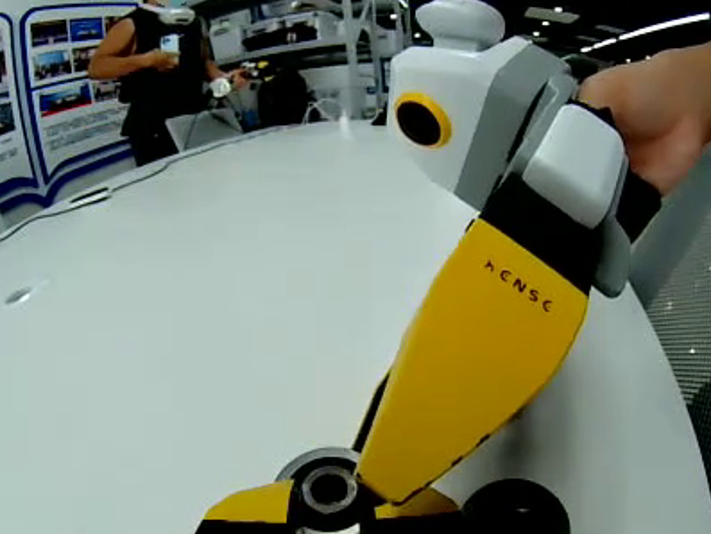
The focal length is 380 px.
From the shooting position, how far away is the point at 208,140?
4.622 ft

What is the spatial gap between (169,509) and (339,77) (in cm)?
289.5

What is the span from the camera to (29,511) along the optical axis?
3.97 inches

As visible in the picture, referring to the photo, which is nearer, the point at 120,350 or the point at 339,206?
the point at 120,350

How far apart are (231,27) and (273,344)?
2.627 m

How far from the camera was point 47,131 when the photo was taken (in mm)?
1516

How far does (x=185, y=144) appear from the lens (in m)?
1.317

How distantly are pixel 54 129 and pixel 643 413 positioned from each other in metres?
2.478

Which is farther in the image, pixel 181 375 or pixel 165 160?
pixel 165 160

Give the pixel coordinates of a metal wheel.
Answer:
[328, 495]

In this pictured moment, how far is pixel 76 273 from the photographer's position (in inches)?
13.66

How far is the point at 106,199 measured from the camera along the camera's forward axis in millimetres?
693

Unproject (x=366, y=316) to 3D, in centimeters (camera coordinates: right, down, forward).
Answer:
(0.7, 3.2, 24.6)

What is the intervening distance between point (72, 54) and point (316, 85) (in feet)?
5.672

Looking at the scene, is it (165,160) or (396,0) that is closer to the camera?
(165,160)

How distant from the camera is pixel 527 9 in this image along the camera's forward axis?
13.980 feet

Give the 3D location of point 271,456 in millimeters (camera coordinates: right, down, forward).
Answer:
(-36, 82, 148)

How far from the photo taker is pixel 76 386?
185 mm
